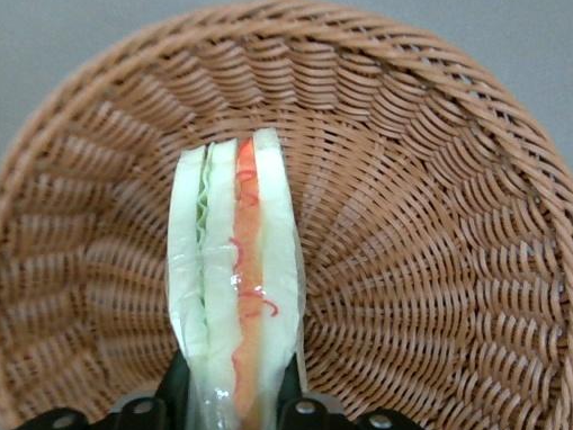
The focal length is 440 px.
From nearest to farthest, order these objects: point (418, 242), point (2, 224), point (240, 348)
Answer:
point (240, 348) → point (2, 224) → point (418, 242)

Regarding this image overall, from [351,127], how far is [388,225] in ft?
0.18

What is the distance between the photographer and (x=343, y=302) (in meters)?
0.24

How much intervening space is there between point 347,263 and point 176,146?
11.1 centimetres

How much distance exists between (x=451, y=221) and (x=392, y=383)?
0.318 feet

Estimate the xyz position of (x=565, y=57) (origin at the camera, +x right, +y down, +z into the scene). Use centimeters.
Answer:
(14.6, -8.2, 23.6)

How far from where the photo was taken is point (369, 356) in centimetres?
24.3

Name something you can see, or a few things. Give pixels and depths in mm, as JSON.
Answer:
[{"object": "sandwich", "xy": [238, 296], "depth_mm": 146}]

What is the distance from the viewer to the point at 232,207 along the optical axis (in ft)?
0.53

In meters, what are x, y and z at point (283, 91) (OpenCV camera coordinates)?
(-0.002, -0.061, 0.218)

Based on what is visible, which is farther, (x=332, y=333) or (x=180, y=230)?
(x=332, y=333)

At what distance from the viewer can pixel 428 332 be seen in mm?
237

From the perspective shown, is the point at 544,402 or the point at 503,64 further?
the point at 503,64

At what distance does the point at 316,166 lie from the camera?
231 millimetres

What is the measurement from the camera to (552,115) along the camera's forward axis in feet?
0.79

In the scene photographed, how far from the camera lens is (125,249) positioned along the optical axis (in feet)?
0.79

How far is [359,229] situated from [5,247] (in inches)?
6.98

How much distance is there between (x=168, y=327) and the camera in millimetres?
240
